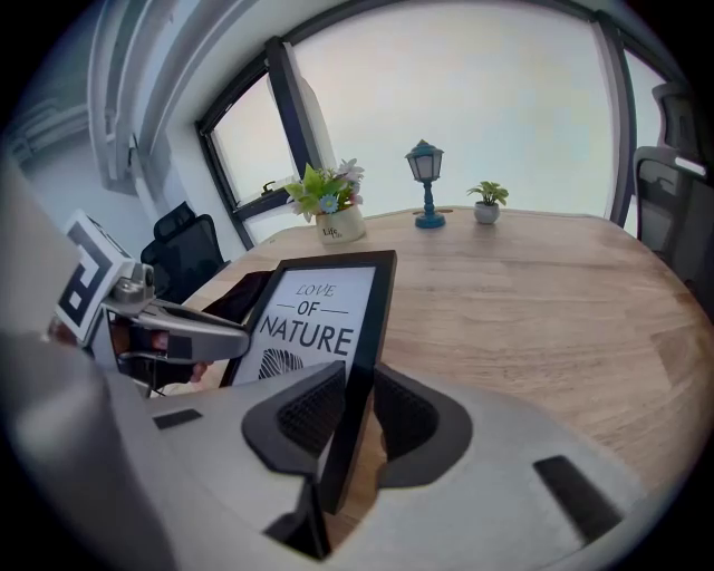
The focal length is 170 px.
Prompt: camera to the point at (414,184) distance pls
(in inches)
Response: 28.0

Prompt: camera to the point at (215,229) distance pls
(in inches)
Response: 41.2

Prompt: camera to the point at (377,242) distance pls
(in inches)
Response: 14.1

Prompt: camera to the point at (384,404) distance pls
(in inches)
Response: 3.4

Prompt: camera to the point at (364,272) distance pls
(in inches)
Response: 5.8

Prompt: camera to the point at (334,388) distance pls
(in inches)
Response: 3.4

